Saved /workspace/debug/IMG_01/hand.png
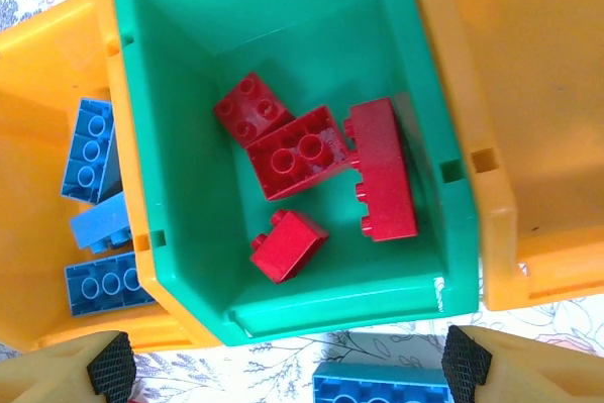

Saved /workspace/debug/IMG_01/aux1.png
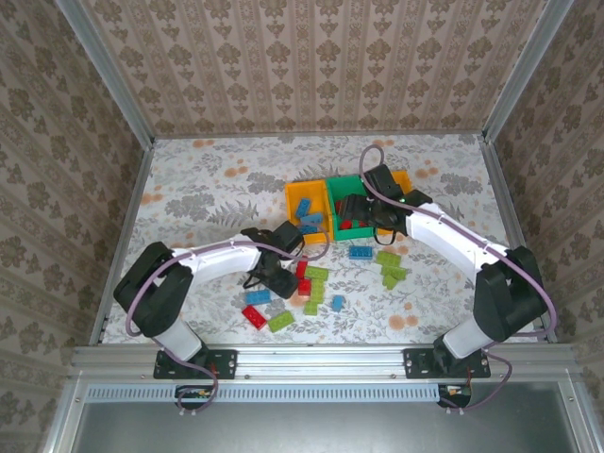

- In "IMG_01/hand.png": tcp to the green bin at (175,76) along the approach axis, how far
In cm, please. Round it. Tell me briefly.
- The green bin at (175,76): 13 cm.
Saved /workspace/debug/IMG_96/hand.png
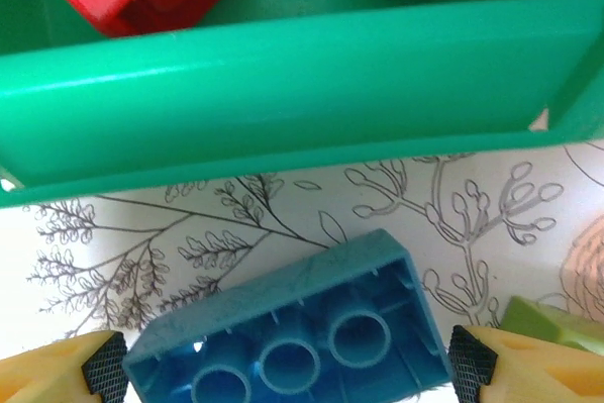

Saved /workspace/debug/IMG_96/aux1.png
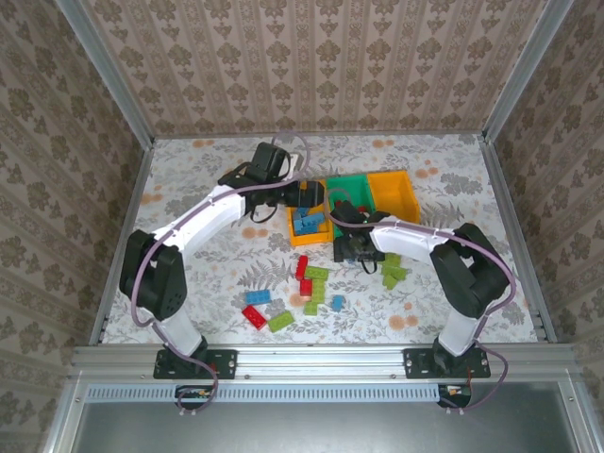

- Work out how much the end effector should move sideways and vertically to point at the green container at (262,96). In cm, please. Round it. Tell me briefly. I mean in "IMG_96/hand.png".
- Shift 0 cm left and 6 cm up.
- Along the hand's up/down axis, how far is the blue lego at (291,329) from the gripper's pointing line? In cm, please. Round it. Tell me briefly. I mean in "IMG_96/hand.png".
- Estimate: 1 cm up.
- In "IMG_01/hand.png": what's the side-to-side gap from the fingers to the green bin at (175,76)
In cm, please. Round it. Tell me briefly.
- Approximately 5 cm left.
